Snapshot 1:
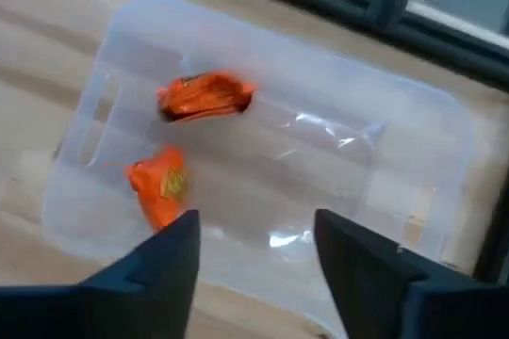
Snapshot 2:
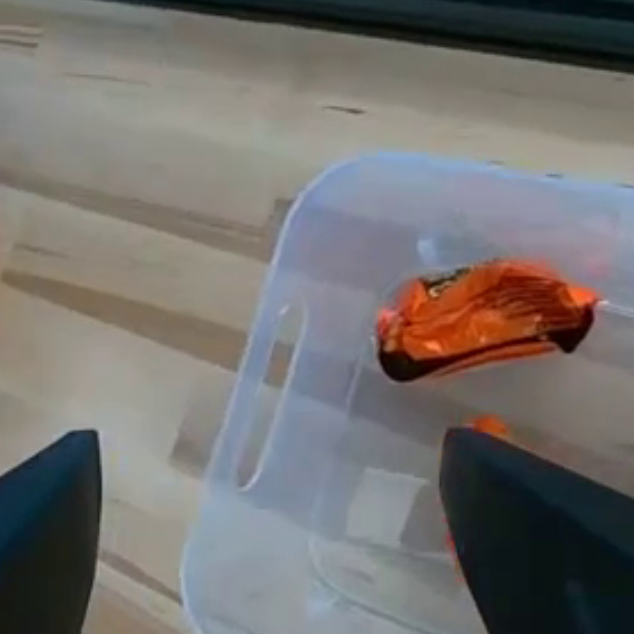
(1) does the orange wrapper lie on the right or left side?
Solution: Right
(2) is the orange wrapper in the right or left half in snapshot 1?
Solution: Left
